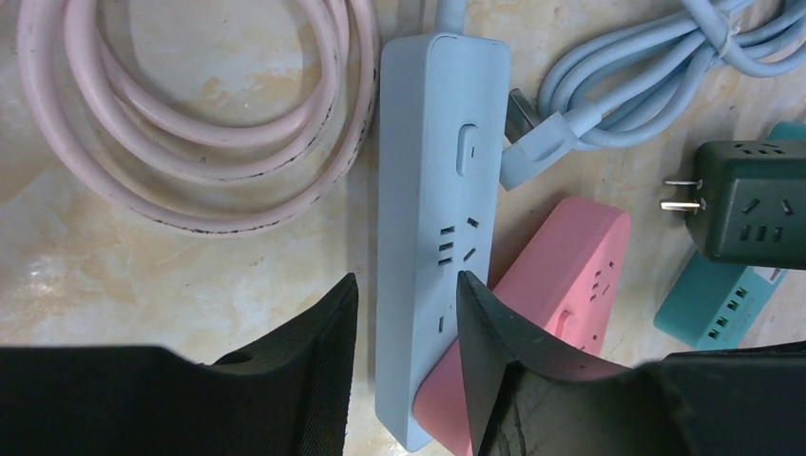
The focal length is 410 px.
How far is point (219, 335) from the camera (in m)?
0.170
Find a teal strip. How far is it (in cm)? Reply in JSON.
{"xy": [718, 304], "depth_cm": 25.7}
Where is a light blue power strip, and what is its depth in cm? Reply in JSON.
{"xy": [438, 190], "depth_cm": 14.6}
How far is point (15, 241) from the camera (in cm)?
13.3
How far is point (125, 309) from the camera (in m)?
0.153
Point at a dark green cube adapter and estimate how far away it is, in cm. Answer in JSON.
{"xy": [751, 199], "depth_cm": 19.8}
